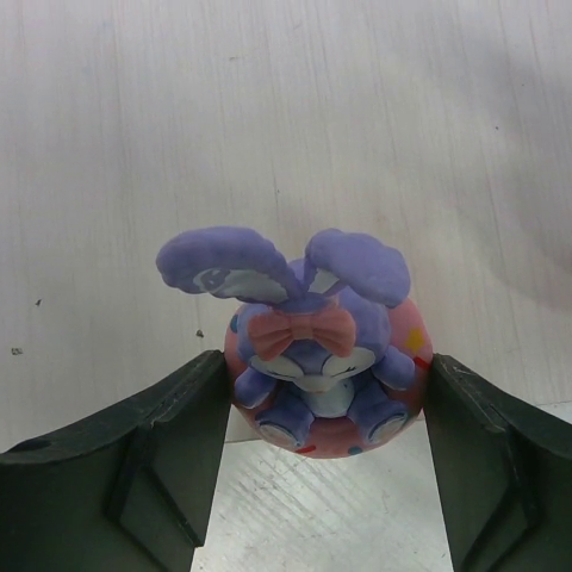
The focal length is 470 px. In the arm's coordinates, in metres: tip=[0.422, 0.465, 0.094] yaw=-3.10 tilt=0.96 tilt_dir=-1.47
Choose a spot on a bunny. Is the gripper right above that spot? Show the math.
Bunny: pixel (314, 330)
Where the gripper would land: (319, 343)
Offset right in the picture ≈ 0.003 m
Offset up in the picture ≈ 0.005 m
Picture right, in the arm's axes = (cos(yaw), sin(yaw)) = (cos(-3.10), sin(-3.10)) = (-0.999, -0.042)
Picture up, in the arm's axes = (-sin(yaw), cos(yaw)) = (0.042, -0.999)
Move = offset right × picture right + offset up × picture up = 0.003 × (-0.999, -0.042) + 0.005 × (0.042, -0.999) = (-0.003, -0.005) m
Target = tip + move = (0.422, 0.465) + (-0.003, -0.005) = (0.419, 0.460) m
Length of the move = √((-0.003)² + (-0.005)²) = 0.006 m
Lined up (within 0.02 m)? 0.006 < 0.02, so yes
